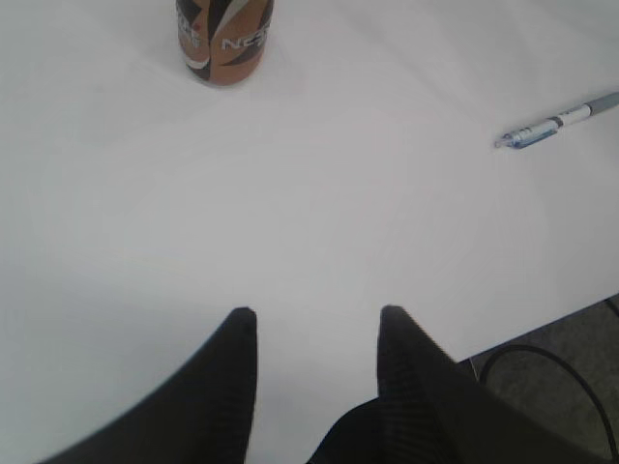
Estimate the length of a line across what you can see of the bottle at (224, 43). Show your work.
Physical span ≈ 5.5 cm
Edge pixels: (179, 43), (265, 43)
Span in the image = 265 − 179 = 86 px
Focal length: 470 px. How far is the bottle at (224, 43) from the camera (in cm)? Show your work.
Depth = focal length × physical span ÷ span in the image = 470 × 5.5 ÷ 86 = 30.1 cm
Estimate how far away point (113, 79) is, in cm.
32.6
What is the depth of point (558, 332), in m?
1.10
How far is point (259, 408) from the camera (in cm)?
31.1
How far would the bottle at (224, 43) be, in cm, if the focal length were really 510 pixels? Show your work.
Depth = focal length × physical span ÷ span in the image = 510 × 5.5 ÷ 86 = 32.6 cm
